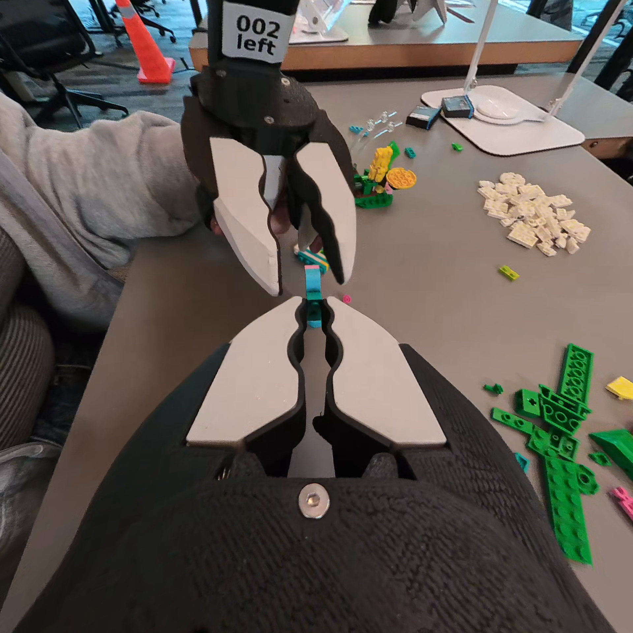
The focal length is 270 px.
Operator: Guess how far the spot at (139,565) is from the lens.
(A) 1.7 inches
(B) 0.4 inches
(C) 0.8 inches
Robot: A
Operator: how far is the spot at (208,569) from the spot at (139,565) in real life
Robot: 0.4 inches
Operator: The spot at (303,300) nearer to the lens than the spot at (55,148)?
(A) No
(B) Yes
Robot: B
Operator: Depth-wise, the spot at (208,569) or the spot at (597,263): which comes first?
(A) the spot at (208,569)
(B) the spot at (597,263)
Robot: A
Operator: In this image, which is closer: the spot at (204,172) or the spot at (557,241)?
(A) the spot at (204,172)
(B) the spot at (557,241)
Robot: A
